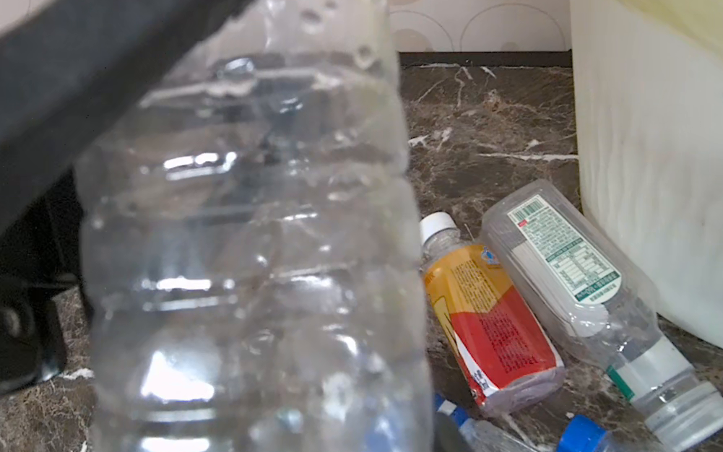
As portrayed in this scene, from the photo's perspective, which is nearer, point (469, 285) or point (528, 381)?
point (528, 381)

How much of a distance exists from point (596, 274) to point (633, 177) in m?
0.080

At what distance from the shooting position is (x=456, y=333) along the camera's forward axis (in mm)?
343

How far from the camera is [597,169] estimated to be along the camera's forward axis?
1.005ft

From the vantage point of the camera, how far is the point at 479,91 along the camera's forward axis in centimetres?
49.1

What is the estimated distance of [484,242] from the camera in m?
0.379

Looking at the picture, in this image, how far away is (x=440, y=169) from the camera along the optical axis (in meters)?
0.465

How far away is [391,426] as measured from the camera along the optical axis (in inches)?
2.66

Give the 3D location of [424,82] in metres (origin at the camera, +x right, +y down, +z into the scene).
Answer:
(0.064, -0.145, 0.517)

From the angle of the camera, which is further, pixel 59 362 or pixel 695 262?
pixel 695 262

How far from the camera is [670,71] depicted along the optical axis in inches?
7.35

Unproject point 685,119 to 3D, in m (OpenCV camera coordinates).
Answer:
(0.121, -0.040, 0.199)

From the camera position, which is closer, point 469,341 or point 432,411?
point 432,411

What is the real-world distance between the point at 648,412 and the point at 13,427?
545 mm

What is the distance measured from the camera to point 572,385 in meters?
0.362

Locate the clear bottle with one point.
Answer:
[250,222]

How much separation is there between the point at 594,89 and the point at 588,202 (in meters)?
0.121

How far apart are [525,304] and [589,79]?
0.149m
